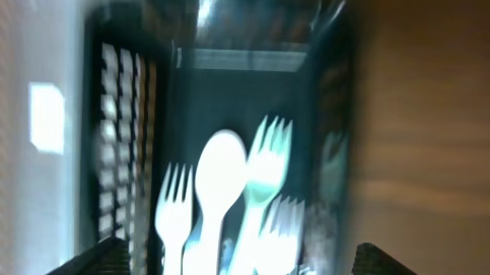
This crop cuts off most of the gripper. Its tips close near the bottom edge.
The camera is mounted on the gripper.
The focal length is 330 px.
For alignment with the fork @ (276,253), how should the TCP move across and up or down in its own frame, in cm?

2.5 cm right, then 8.7 cm down

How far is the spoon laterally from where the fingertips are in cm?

1.1 cm left

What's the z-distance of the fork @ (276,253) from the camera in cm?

22.2 cm

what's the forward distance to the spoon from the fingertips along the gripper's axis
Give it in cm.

11.9 cm

